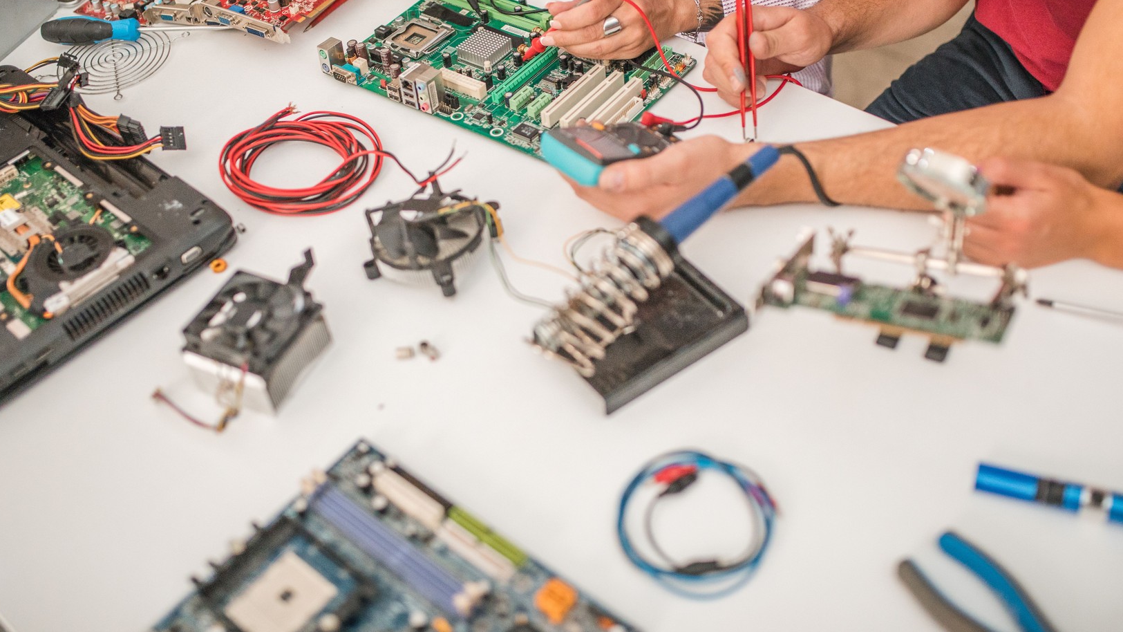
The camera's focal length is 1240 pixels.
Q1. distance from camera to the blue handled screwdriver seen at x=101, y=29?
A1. 36.6 in.

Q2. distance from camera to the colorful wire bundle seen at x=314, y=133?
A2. 34.6 in.

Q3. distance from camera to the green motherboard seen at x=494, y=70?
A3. 35.4 in.

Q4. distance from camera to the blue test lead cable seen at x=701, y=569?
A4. 25.3 in.

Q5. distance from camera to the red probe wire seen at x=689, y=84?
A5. 35.8 in.

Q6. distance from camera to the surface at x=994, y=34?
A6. 40.1 in.

